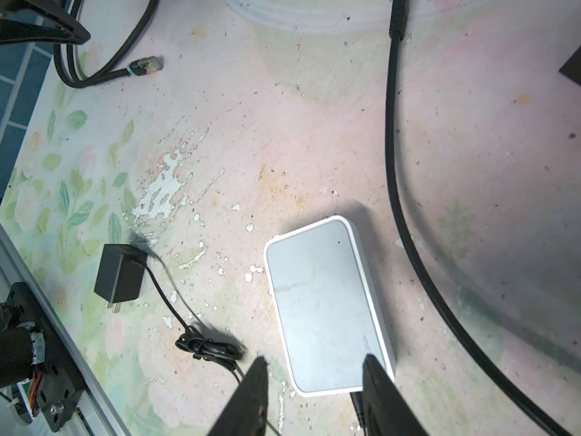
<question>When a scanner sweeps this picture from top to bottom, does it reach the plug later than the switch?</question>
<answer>no</answer>
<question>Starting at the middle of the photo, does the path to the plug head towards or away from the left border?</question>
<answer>towards</answer>
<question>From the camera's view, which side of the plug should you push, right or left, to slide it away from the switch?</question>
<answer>right</answer>
